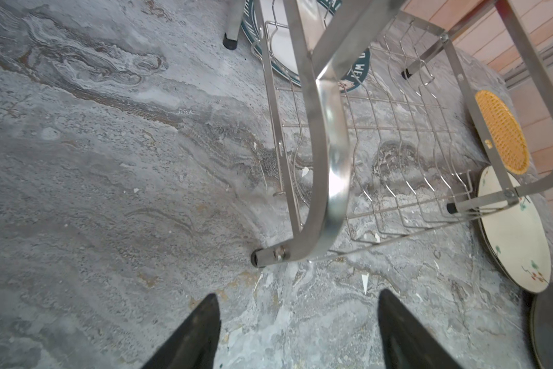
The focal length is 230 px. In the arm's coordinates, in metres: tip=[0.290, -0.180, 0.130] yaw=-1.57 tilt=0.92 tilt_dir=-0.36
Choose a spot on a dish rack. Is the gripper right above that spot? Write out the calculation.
Dish rack: pixel (384, 189)
Where the gripper would land: (237, 288)
Gap right in the picture: about 0.184 m
Gap up in the picture: about 0.106 m
Picture right, in the arm's axes = (cos(yaw), sin(yaw)) = (cos(-1.57), sin(-1.57)) = (0.001, -1.000)
Picture up, in the arm's axes = (-sin(yaw), cos(yaw)) = (1.000, 0.001)
Move = gap right * picture right + gap up * picture up = 0.184 * (0.001, -1.000) + 0.106 * (1.000, 0.001) = (0.106, -0.184) m
Target = tip + move = (0.290, -0.180) + (0.106, -0.184) = (0.396, -0.364) m
Distance to move = sqrt(0.106^2 + (-0.184)^2) = 0.212 m
Lined up (within 0.02 m)? 0.212 >= 0.02, so no
